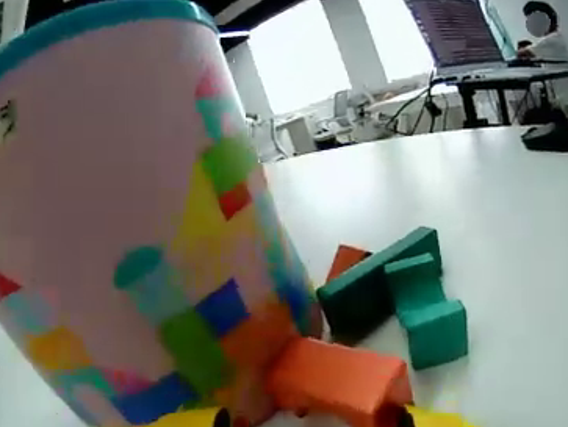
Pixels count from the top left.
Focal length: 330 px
* **the surface at (534, 252) depth estimate:** 17.9 centimetres
* **the surface at (385, 396) distance from lens:** 10.2 centimetres
* **the surface at (316, 88) camera distance:** 502.7 centimetres
* **the surface at (560, 163) depth:** 29.3 centimetres
* **the surface at (119, 374) depth estimate:** 11.0 centimetres
* **the surface at (257, 125) vs the surface at (288, 85) farther:** The surface at (288, 85)
